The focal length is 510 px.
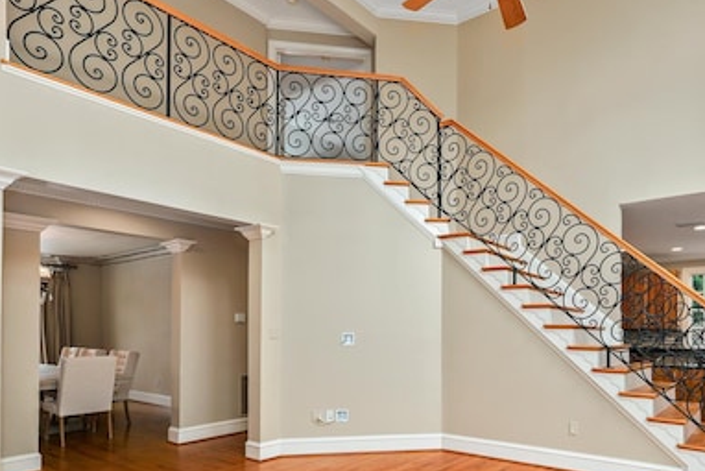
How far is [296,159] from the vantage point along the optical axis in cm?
569

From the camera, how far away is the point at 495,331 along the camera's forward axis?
16.4 feet

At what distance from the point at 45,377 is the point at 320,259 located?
3895 millimetres

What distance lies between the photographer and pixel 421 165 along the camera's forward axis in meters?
6.91

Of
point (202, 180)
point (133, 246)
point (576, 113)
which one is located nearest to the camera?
point (202, 180)

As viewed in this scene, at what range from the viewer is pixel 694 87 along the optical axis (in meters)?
5.00

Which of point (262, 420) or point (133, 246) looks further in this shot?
point (133, 246)

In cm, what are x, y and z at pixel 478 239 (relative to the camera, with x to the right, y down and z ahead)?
(135, 5, 531)

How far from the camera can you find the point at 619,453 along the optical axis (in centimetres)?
408

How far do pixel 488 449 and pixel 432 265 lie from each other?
201 cm

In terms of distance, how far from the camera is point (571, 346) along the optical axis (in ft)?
14.7

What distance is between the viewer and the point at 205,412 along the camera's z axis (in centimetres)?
627

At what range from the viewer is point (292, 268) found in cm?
557

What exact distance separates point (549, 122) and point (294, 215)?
126 inches

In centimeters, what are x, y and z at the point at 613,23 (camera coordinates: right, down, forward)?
(292, -234, 572)

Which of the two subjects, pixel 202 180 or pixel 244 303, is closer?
pixel 202 180

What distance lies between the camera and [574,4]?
6052 millimetres

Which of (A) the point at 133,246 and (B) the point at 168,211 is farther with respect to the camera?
(A) the point at 133,246

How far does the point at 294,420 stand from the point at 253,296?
1.37 m

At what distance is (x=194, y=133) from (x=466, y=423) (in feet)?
12.7

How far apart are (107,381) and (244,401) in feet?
5.27

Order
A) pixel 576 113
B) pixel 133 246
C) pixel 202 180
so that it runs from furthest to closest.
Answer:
pixel 133 246, pixel 576 113, pixel 202 180

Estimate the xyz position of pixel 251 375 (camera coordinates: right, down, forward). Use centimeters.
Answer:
(-102, 148, 536)
